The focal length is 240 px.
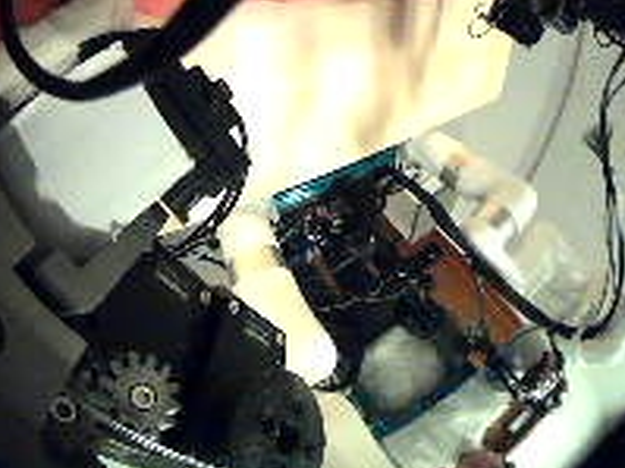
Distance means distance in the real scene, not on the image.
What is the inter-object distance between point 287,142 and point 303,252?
0.51m

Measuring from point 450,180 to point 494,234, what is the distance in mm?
150

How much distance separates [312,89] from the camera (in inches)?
11.01

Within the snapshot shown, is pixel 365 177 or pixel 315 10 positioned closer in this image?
pixel 315 10

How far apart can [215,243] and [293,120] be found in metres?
0.32

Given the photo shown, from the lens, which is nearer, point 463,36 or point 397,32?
point 397,32

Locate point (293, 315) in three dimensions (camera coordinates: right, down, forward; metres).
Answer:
(-0.023, 0.109, 0.323)

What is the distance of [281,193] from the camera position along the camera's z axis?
478 millimetres

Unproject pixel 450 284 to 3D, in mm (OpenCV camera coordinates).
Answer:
(1067, 458, 1802)

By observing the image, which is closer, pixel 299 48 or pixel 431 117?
pixel 299 48

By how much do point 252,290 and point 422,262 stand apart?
273mm

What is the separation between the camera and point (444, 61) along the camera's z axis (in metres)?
0.34

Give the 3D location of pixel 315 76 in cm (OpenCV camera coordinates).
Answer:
(0.8, -20.3, 26.6)

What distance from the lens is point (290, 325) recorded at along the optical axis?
31.4cm

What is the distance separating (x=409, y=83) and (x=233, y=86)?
308 mm

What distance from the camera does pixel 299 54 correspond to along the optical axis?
0.763 ft

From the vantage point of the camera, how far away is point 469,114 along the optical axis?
1058 mm

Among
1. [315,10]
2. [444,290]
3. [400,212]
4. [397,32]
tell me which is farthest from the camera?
[444,290]

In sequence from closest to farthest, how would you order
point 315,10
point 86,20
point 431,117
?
point 86,20 < point 315,10 < point 431,117

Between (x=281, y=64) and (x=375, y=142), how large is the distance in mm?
250

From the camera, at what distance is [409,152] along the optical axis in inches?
20.94

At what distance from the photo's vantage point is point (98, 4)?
0.09 meters

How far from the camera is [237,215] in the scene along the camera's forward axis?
395 mm
